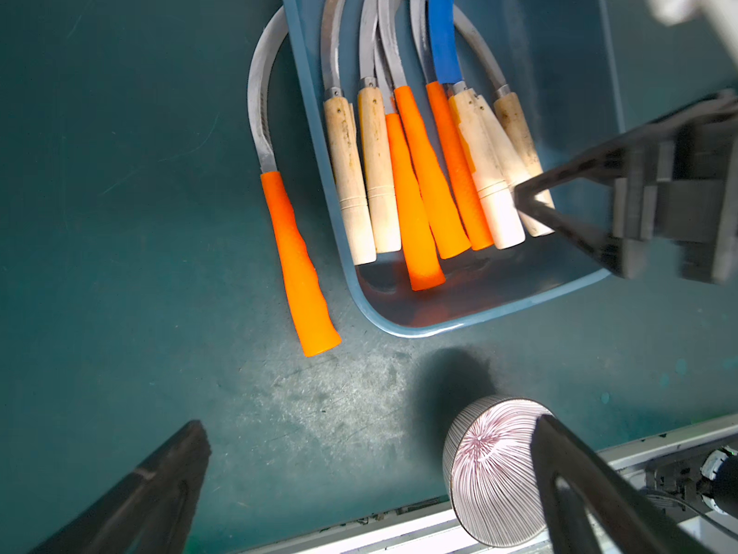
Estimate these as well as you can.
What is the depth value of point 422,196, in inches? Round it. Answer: Approx. 11 in
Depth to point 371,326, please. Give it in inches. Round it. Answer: Approx. 11 in
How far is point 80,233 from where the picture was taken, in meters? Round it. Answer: Approx. 0.22 m
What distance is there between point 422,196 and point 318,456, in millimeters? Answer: Approx. 234 mm
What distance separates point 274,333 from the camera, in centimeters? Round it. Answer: Approx. 26 cm
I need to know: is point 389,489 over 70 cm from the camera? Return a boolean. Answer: False
